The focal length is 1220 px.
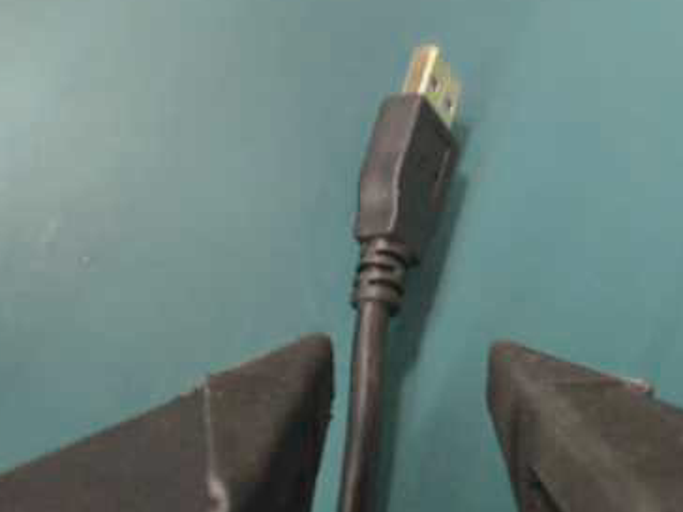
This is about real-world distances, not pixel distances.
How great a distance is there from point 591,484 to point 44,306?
110 millimetres

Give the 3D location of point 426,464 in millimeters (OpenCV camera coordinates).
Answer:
(13, 32, 187)

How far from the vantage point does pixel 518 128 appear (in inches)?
8.81

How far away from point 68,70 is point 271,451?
0.413 feet

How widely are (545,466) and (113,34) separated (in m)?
0.132

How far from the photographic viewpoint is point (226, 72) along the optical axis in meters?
0.222

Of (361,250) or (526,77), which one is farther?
(526,77)

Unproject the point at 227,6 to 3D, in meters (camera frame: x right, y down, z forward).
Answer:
(-0.021, -0.046, 0.230)

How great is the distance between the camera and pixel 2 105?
21.2 centimetres

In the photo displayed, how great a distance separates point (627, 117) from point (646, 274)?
0.113 feet

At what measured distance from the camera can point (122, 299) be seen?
195 mm

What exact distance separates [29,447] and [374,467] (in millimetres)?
51

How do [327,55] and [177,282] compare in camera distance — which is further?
[327,55]

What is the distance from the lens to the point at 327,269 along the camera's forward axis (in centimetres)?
20.3

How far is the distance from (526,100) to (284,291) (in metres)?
0.062

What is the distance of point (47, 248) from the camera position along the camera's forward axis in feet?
0.651

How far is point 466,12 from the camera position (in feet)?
0.777

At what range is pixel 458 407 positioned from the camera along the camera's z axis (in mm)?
193

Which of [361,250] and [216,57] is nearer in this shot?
[361,250]

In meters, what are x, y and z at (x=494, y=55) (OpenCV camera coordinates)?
(0.029, -0.038, 0.232)

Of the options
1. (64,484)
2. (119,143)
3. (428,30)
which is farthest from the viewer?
(428,30)

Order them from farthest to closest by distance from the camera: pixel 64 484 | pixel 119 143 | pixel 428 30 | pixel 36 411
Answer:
pixel 428 30 > pixel 119 143 > pixel 36 411 > pixel 64 484

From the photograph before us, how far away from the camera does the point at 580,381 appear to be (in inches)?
5.08
